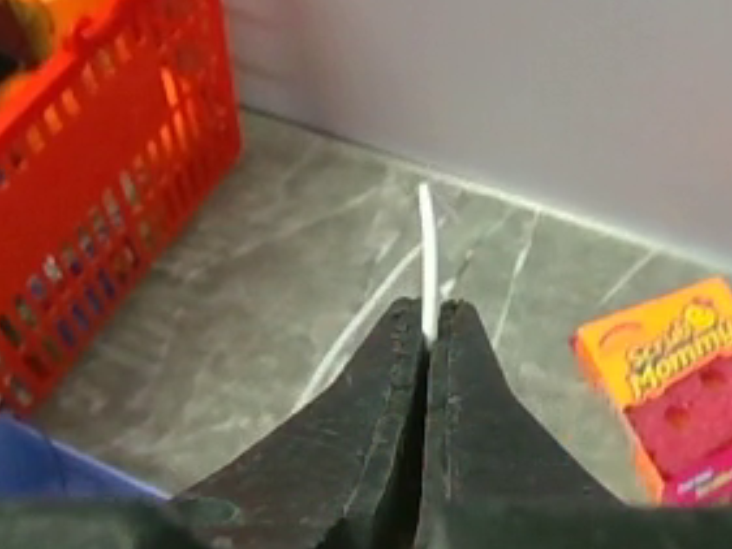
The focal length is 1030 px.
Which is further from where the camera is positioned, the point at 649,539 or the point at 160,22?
the point at 160,22

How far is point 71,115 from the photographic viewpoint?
0.610 meters

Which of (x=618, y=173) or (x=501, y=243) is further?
(x=501, y=243)

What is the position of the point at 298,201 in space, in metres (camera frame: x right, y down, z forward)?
(-0.051, -0.057, 0.802)

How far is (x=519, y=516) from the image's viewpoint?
3.4 cm

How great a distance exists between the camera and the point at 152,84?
26.41 inches

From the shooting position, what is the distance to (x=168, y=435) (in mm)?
702

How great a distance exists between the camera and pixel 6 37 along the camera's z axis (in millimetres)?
786

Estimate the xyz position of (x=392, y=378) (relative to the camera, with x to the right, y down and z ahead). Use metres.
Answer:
(0.003, 0.011, 0.111)

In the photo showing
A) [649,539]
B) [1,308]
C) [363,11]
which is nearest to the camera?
[649,539]

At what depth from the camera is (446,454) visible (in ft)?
0.294

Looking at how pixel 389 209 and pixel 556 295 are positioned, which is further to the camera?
pixel 389 209

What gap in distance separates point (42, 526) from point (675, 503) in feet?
1.933

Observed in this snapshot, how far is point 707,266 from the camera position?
71.2 cm

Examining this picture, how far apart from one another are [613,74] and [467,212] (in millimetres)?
186

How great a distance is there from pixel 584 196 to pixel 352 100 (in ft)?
0.637

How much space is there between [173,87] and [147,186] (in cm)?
7.2

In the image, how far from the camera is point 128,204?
711mm

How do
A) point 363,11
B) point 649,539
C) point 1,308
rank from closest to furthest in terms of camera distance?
point 649,539, point 1,308, point 363,11

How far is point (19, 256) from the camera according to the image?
0.630 metres

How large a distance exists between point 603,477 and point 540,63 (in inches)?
10.45

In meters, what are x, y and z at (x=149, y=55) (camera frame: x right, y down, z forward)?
(-0.135, -0.139, 0.654)
